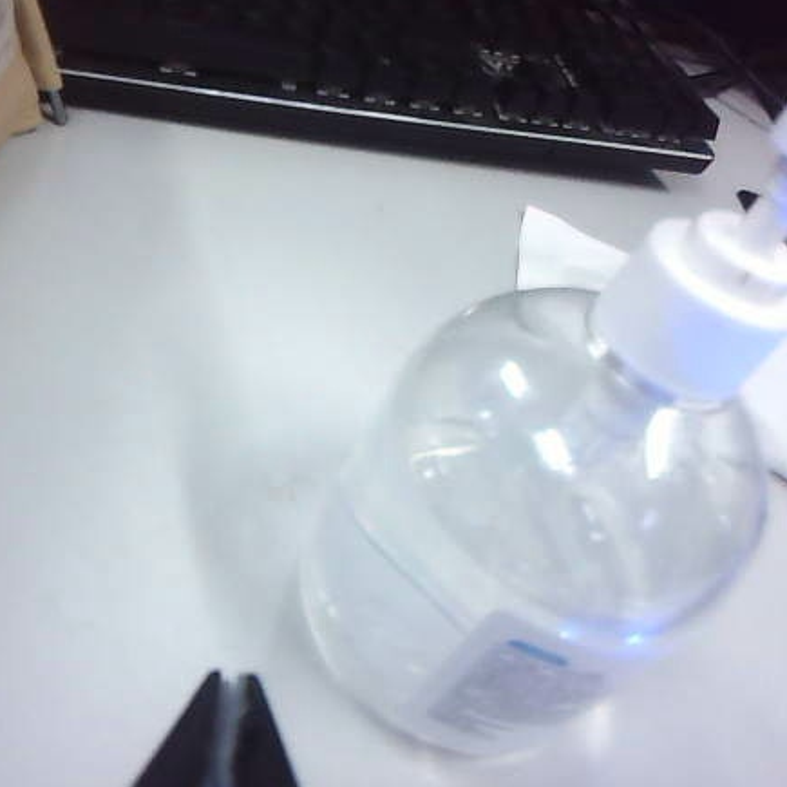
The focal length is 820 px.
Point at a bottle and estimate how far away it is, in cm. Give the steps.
Pixel: (547, 500)
Edge pixels: (531, 292), (760, 528)
Apparent span = sqrt((760 - 531)**2 + (528 - 292)**2) = 329 px
Physical span ~ 6.4 cm
Distance from the camera = focal length * physical span / apparent span = 820 * 6.4 / 329 = 16.0 cm
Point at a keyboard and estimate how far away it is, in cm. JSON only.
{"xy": [411, 38], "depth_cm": 40.1}
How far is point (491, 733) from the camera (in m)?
0.186
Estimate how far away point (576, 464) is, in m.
0.147
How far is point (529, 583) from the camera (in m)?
0.148
